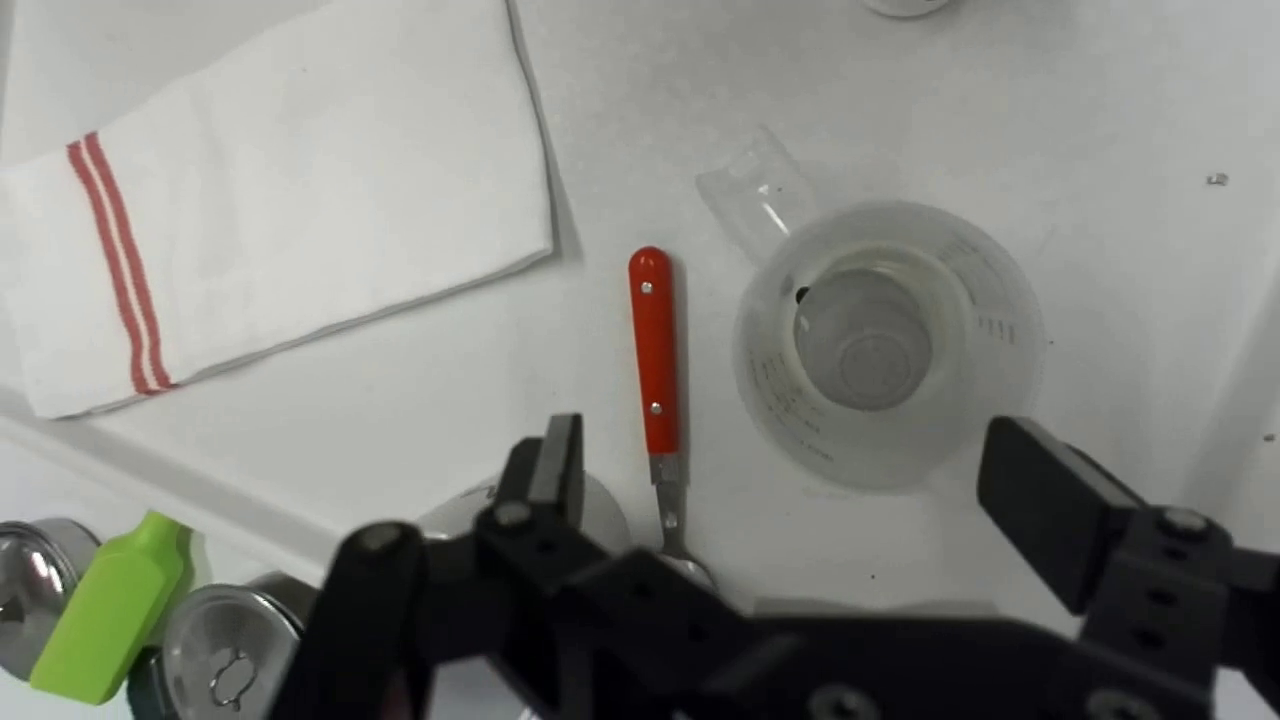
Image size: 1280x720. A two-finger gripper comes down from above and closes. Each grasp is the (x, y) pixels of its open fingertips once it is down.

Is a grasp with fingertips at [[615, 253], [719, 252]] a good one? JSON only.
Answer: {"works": false, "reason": "off_balance"}

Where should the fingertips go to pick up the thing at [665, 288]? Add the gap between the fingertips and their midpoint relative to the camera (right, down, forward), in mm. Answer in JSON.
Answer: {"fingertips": [[619, 377], [704, 375]], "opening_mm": 38, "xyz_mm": [9, 6, 315]}

